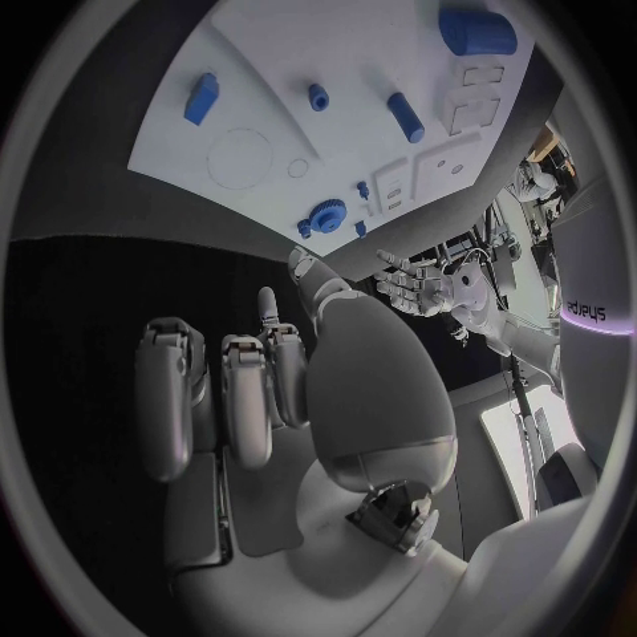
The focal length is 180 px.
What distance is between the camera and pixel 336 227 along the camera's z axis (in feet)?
0.89

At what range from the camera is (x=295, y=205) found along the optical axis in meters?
0.22

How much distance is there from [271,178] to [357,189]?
0.415 feet

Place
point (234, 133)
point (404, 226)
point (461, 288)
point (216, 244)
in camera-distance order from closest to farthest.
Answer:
point (234, 133)
point (216, 244)
point (461, 288)
point (404, 226)

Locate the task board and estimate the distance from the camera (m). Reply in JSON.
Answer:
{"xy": [266, 120], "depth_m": 0.107}

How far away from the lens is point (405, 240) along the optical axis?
1.645ft

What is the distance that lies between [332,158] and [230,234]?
162 mm

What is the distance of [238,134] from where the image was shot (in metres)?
0.11

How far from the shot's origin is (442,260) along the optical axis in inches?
52.02

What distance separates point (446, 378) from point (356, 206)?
318.6 cm

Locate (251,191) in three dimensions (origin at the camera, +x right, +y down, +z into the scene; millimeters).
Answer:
(-68, -111, 172)

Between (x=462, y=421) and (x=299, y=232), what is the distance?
258.9 cm

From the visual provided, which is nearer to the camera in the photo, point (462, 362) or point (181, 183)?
point (181, 183)

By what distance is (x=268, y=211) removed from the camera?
0.21m

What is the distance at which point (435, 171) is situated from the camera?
0.20 metres

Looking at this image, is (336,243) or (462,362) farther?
(462,362)

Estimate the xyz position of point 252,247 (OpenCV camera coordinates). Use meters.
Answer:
(-0.103, -0.097, 0.288)

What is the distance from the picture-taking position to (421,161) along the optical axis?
180 mm
